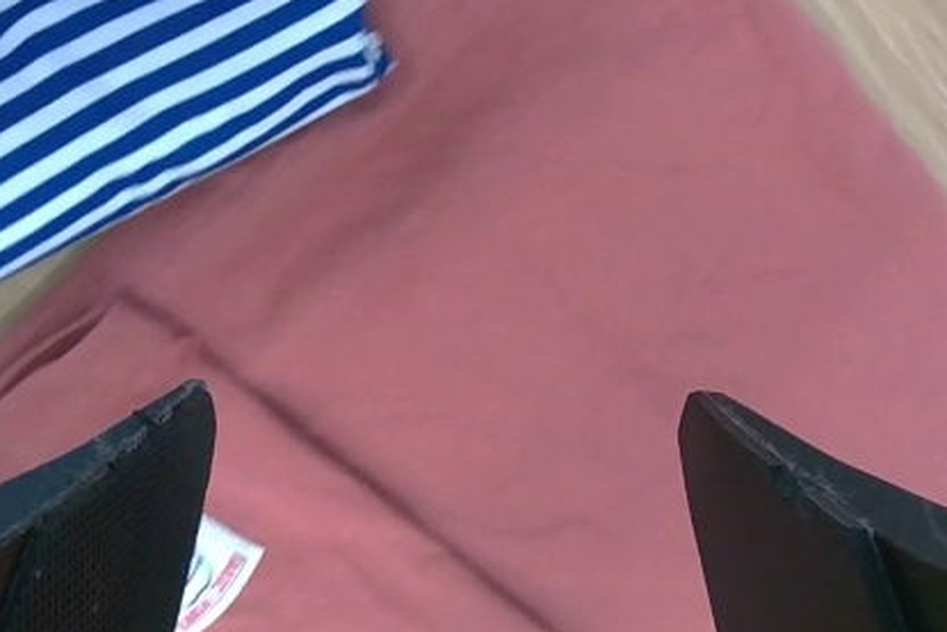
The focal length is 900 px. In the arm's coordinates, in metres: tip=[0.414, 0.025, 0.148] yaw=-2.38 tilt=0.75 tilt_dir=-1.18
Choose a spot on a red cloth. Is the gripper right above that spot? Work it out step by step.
Red cloth: pixel (621, 195)
Where the gripper would land: (317, 274)
Gap right in the picture ≈ 0.101 m
Gap up in the picture ≈ 0.021 m
Picture right, in the arm's axes = (cos(yaw), sin(yaw)) = (cos(-2.38), sin(-2.38)) = (-0.724, -0.690)
Picture up, in the arm's axes = (-sin(yaw), cos(yaw)) = (0.690, -0.724)
Move = gap right * picture right + gap up * picture up = 0.101 * (-0.724, -0.690) + 0.021 * (0.690, -0.724) = (-0.059, -0.085) m
New position = tip + move = (0.414, 0.025) + (-0.059, -0.085) = (0.355, -0.060) m
Distance to move = sqrt((-0.059)^2 + (-0.085)^2) = 0.103 m
Lined up (within 0.02 m)? 0.103 >= 0.02, so no
